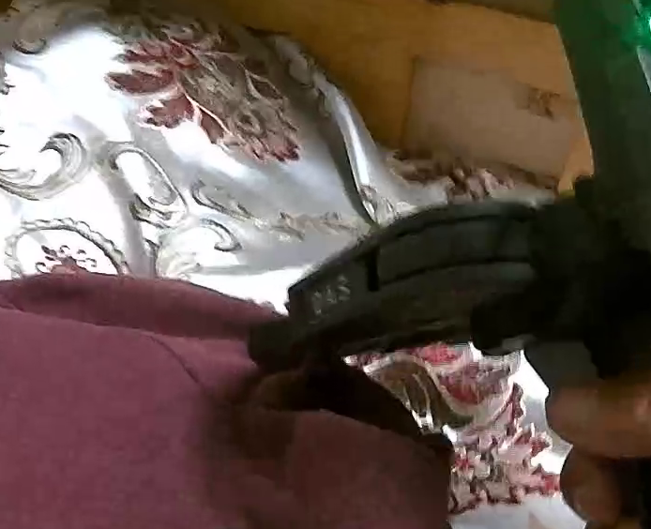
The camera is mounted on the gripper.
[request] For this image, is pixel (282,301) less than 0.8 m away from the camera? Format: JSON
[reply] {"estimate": true}
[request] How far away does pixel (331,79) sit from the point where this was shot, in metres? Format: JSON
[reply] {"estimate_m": 0.54}
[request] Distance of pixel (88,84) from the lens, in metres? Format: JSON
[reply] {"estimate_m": 0.46}
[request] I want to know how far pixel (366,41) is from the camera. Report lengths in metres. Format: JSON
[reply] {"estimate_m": 0.58}
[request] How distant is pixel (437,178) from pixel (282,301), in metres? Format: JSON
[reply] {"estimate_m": 0.21}
